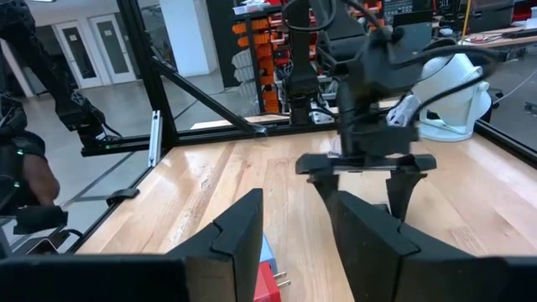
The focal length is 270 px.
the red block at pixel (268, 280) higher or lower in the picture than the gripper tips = lower
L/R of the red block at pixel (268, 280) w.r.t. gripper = left
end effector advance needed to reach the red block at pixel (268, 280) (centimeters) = 12.5
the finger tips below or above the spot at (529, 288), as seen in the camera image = above
